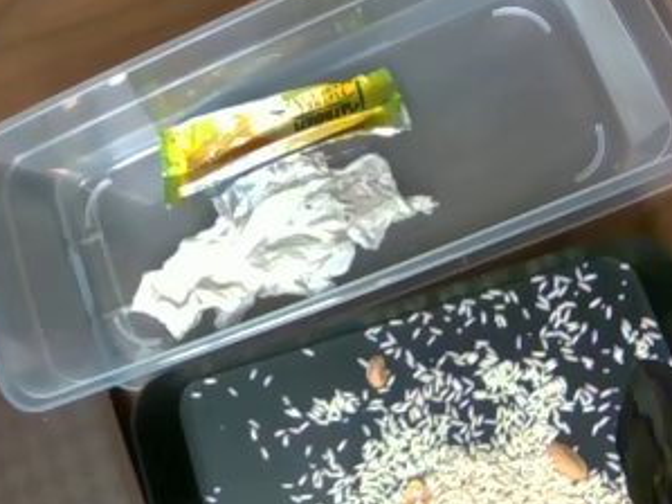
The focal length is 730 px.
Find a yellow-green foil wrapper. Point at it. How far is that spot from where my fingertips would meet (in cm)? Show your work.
Where the fingertips would meet: pixel (248, 422), depth: about 9.5 cm
Yellow-green foil wrapper: pixel (279, 122), depth: about 39.2 cm
Forward = object depth - fingertip depth = 39.2 - 9.5 = 29.7 cm
Right of the fingertips: about 1.6 cm
Down from the fingertips: about -5.2 cm
Straight-line distance = sqrt(forward^2 + right^2 + down^2) = sqrt(29.7^2 + 1.6^2 + (-5.2)^2) = 30.2 cm
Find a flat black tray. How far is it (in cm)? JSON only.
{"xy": [210, 451], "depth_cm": 39.6}
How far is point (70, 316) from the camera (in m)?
0.39
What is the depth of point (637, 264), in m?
0.35
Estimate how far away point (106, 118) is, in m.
0.39
